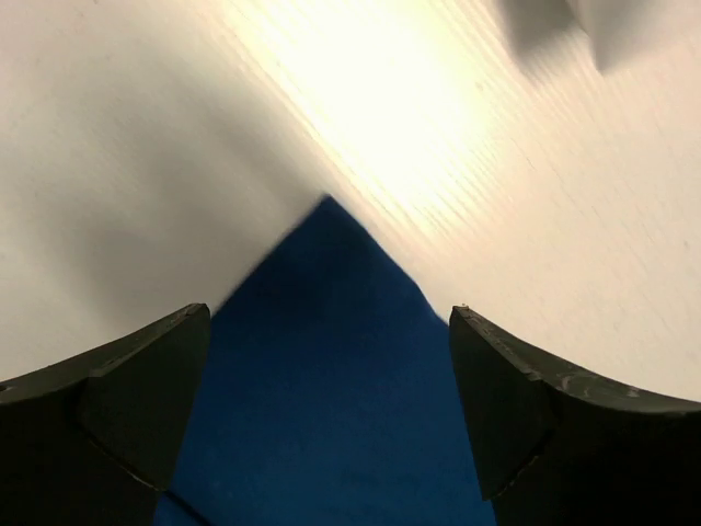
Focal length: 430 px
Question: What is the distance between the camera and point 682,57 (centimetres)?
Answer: Around 20.3 cm.

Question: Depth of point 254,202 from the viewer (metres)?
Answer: It's about 0.200 m away.

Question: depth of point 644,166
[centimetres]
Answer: It's roughly 22.1 cm from the lens.

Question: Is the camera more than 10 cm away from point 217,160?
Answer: Yes.

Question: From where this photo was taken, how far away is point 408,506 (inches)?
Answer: 11.1 in.

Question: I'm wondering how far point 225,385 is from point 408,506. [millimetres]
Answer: Around 152 mm.

